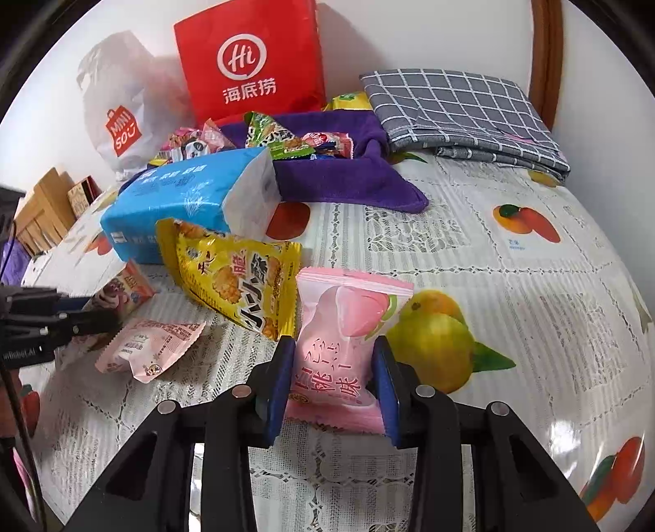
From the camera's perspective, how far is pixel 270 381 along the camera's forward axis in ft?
0.27

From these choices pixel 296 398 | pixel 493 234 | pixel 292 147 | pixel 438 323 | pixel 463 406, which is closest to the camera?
pixel 463 406

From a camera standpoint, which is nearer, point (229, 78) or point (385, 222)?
point (385, 222)

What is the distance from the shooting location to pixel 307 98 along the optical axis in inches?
13.39

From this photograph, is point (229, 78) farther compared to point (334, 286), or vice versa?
point (229, 78)

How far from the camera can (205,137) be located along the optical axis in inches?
10.09

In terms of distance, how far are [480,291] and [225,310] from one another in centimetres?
15.2

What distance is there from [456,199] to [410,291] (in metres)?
0.16

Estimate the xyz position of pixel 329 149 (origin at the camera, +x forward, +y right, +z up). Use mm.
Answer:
(261, 2, 129)

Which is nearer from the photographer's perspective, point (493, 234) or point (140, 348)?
point (140, 348)

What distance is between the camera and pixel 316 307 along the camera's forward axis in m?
0.11

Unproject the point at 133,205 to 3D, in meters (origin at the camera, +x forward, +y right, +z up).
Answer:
(0.154, -0.153, 0.049)

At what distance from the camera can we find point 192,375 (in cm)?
11.7

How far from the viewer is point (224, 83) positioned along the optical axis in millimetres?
314

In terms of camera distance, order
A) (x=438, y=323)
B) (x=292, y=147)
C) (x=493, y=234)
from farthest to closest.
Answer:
(x=292, y=147) > (x=493, y=234) > (x=438, y=323)

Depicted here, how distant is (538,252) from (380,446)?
0.19 m

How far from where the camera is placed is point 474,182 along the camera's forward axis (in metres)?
0.23

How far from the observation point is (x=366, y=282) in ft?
0.34

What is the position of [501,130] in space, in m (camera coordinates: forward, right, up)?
(0.288, 0.271, 0.219)

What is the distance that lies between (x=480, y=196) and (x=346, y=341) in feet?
0.69

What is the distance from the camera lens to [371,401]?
3.70 inches

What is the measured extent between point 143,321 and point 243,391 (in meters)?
0.12

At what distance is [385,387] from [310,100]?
40.6 centimetres
